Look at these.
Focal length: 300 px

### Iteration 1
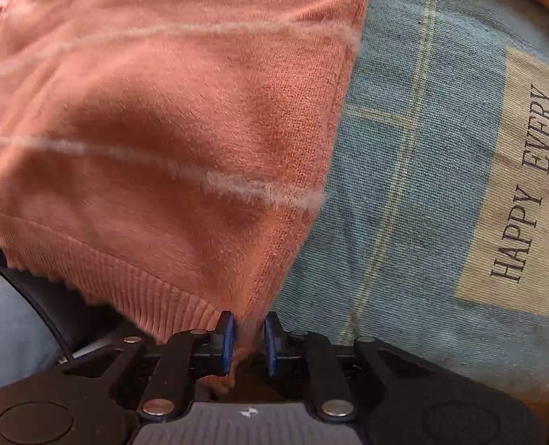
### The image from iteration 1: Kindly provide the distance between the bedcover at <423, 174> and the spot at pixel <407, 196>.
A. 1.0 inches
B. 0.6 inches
B. 0.6 inches


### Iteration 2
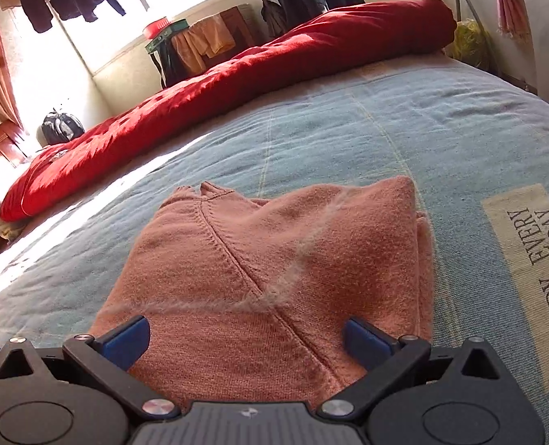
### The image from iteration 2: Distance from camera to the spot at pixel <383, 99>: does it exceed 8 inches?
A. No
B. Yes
B. Yes

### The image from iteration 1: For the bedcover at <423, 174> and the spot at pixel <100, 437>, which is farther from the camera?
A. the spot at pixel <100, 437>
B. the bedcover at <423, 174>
B. the bedcover at <423, 174>

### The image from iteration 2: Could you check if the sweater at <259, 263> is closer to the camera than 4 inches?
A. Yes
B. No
B. No

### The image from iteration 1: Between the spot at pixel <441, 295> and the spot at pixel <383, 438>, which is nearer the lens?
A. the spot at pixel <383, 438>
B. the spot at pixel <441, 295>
A. the spot at pixel <383, 438>

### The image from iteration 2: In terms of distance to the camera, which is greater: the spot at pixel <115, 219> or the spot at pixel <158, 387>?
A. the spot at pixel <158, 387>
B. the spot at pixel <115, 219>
B. the spot at pixel <115, 219>

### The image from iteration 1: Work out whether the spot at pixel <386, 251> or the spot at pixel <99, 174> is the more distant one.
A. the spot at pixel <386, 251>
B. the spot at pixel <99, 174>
B. the spot at pixel <99, 174>

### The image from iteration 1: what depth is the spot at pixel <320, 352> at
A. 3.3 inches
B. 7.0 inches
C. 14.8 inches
A. 3.3 inches

